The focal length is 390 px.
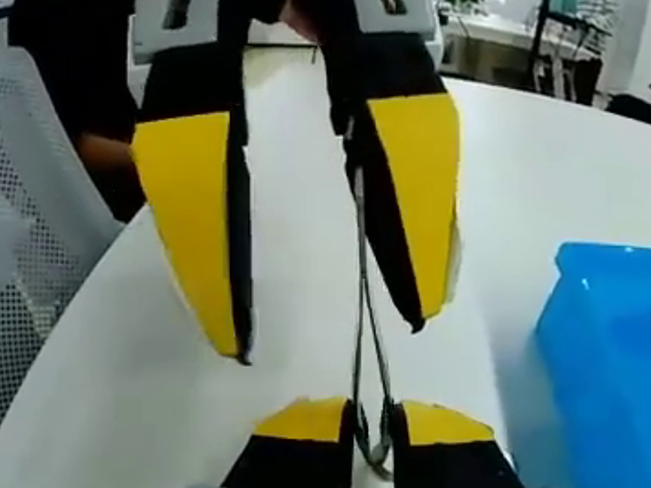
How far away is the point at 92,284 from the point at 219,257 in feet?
0.60

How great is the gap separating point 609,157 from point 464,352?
0.38 metres

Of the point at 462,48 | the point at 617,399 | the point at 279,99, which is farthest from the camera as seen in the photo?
the point at 462,48

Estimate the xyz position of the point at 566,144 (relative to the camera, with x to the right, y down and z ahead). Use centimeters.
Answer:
(28.9, -12.0, 38.9)

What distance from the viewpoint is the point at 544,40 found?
1.58m

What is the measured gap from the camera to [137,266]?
0.22 m

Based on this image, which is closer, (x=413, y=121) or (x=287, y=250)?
(x=413, y=121)

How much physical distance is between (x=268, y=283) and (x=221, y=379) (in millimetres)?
64

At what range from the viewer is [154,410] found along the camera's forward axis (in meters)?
0.14

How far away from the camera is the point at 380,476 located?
0.13 metres

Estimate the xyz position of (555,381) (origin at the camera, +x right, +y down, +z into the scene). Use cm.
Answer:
(10.5, 6.7, 14.9)

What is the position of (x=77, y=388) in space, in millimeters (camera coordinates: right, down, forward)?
(-121, 69, 148)

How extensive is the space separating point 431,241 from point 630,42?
4.91 meters

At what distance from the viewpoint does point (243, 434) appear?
141mm

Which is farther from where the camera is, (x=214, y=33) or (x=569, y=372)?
(x=569, y=372)

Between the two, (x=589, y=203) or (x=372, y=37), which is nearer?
(x=372, y=37)

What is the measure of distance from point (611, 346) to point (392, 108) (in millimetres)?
118

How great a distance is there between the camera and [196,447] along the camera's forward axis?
134 mm

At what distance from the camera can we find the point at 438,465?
7.1 centimetres

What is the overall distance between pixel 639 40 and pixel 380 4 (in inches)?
194.16

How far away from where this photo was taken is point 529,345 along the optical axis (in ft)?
0.57

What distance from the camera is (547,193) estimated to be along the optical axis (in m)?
0.29

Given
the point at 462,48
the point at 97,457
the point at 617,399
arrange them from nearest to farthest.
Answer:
the point at 617,399
the point at 97,457
the point at 462,48
